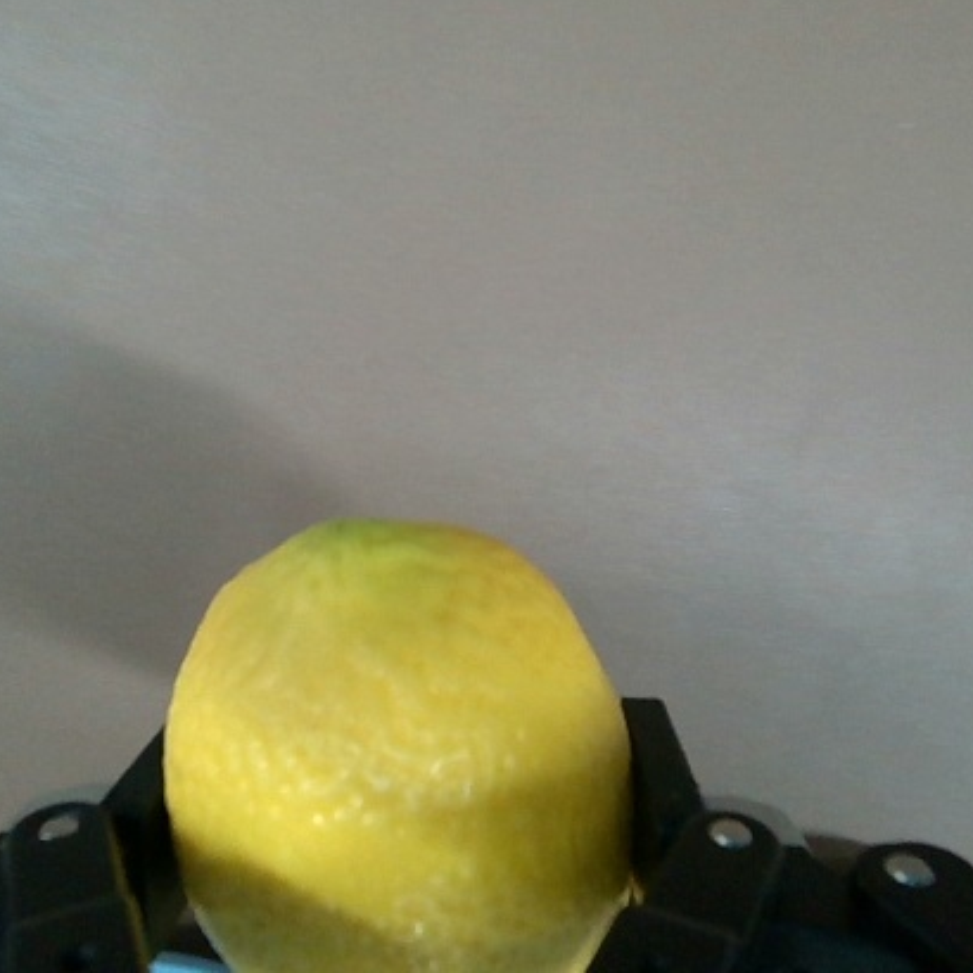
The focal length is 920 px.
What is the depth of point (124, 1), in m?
0.224
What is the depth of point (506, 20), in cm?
23.9
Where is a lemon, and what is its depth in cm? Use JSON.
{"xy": [399, 746], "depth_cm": 11.0}
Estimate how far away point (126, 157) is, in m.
0.226
